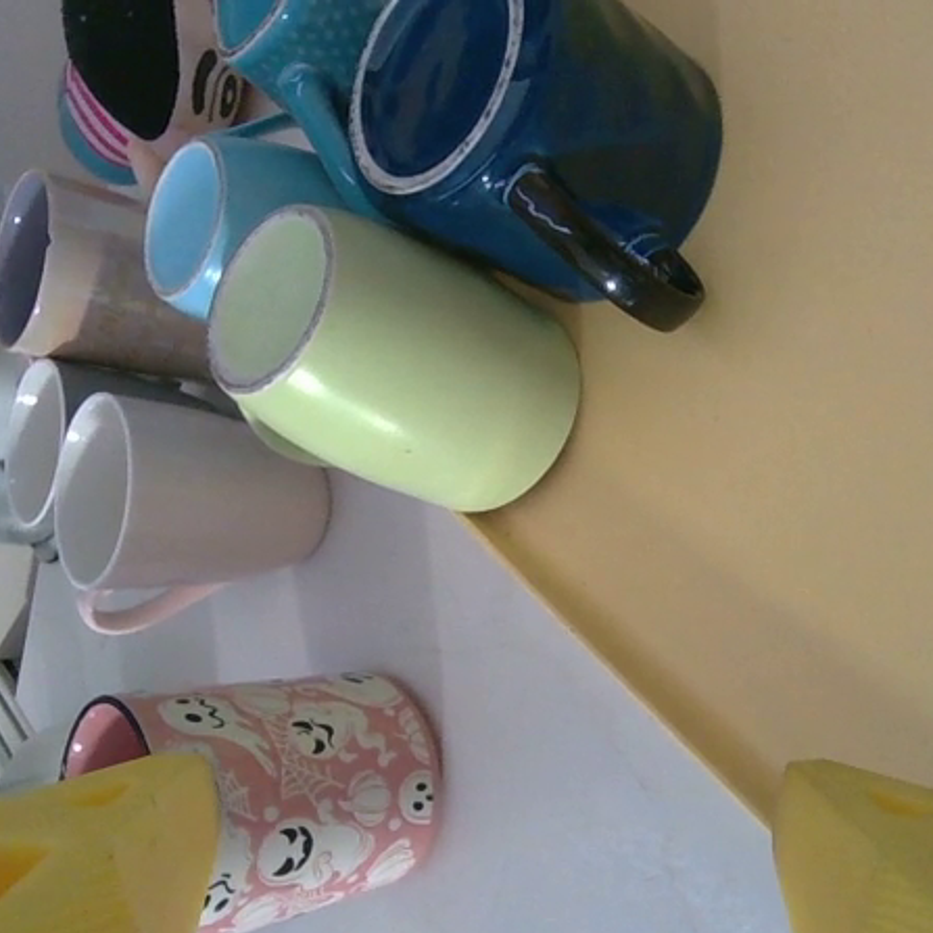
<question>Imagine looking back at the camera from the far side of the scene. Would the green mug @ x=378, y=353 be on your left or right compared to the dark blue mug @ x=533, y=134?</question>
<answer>Right</answer>
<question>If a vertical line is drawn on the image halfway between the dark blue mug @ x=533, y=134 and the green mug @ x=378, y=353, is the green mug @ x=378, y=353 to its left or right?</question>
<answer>Left</answer>
